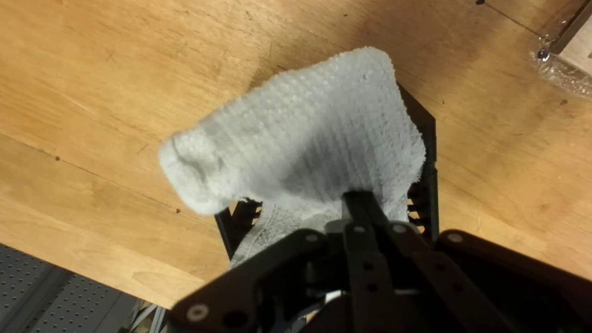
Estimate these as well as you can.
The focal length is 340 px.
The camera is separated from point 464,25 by 10.8 inches.
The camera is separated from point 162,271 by 16.1 inches.
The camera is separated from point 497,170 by 12.7 inches.
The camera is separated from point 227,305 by 3.4 inches.
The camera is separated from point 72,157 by 13.9 inches.
